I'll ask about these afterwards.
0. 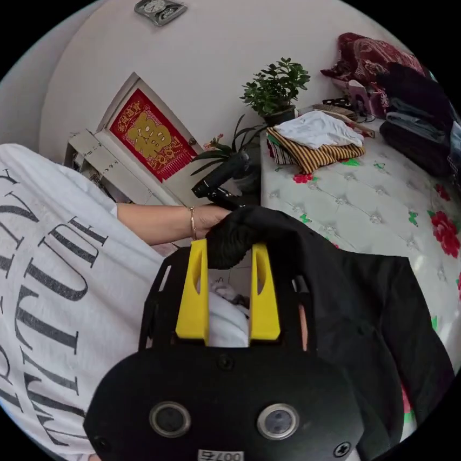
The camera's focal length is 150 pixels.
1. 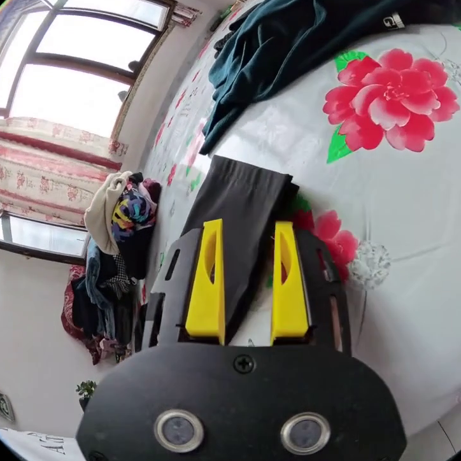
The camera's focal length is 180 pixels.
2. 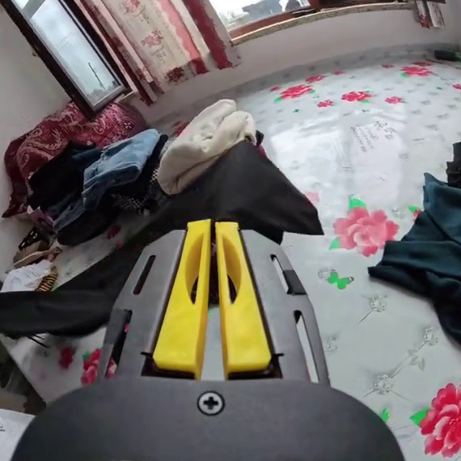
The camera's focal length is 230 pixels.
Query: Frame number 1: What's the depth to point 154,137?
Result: roughly 168.2cm
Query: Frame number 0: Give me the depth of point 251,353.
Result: roughly 4.3cm
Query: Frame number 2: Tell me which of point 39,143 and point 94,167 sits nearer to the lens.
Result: point 94,167
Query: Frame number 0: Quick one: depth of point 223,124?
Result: roughly 130.9cm
